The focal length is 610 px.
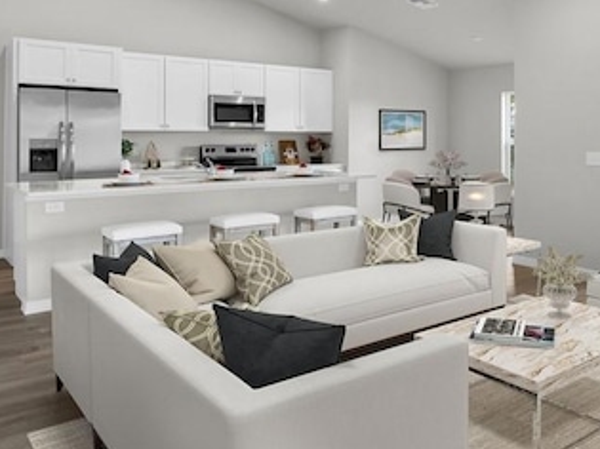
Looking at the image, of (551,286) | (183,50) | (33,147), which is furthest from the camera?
(183,50)

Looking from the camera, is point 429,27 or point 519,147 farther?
point 429,27

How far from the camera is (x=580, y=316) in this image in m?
3.09

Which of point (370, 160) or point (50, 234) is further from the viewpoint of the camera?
point (370, 160)

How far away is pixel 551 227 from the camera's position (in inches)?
218

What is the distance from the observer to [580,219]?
527 cm

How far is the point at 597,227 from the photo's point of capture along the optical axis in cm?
513

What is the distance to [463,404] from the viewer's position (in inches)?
80.3

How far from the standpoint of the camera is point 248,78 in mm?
7906

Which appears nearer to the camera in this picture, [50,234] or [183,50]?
[50,234]

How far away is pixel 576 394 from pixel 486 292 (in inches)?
46.8

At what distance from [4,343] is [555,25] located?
4.94 m

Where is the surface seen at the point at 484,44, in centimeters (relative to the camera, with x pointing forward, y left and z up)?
(770, -244, 239)

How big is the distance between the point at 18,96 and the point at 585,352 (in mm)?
5701

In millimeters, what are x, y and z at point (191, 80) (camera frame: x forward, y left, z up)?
(7567, 1248, 1727)

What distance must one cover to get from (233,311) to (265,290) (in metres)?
1.62

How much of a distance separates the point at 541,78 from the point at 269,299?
3.55m

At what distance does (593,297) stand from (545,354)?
57.0 inches

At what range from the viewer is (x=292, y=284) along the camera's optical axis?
12.5ft

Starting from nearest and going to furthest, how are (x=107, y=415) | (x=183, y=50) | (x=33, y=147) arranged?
(x=107, y=415) < (x=33, y=147) < (x=183, y=50)

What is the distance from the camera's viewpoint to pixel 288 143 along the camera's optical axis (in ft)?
28.3

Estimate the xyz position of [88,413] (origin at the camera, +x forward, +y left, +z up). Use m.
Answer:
(2.86, 0.84, -0.76)

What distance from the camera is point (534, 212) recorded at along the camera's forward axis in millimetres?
5690
